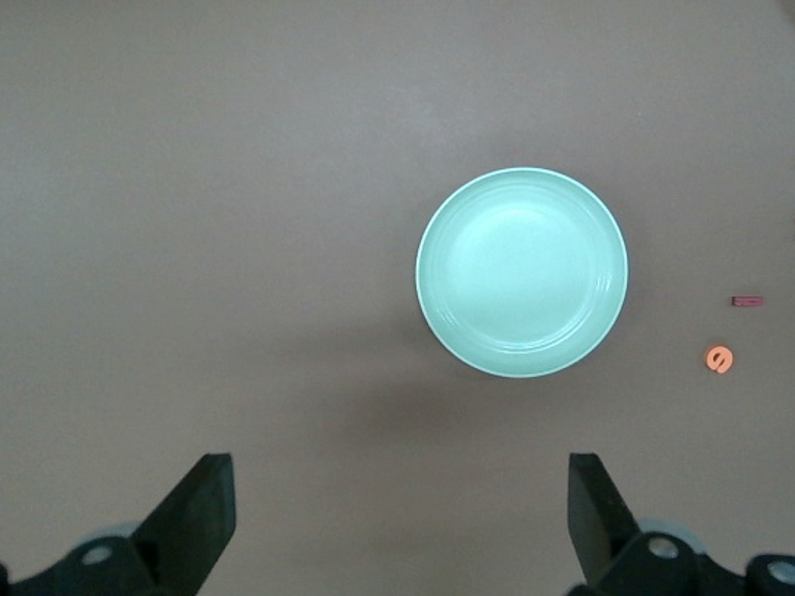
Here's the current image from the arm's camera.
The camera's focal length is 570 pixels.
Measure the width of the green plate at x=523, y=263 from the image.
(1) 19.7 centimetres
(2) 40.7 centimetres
(1) 19.7 centimetres
